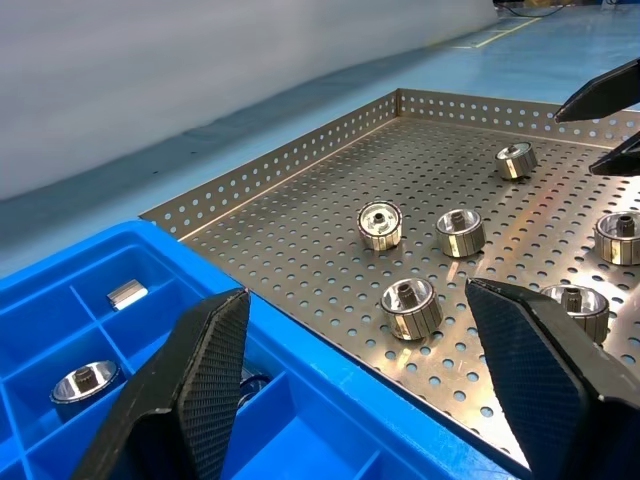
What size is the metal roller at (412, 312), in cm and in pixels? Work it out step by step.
Real size ≈ 3.9 cm
Endpoints: (402, 280), (421, 338)
Size in the image = √((421 - 402)² + (338 - 280)²) = 61 px
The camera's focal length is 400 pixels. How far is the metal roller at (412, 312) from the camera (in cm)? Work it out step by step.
Distance = focal length · real size / size in the image = 400 · 3.9 / 61 = 25.6 cm
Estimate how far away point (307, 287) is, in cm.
31.8
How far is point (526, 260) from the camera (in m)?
0.302
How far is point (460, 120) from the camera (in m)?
0.543
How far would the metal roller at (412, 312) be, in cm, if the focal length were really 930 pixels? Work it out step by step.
Distance = focal length · real size / size in the image = 930 · 3.9 / 61 = 59.5 cm
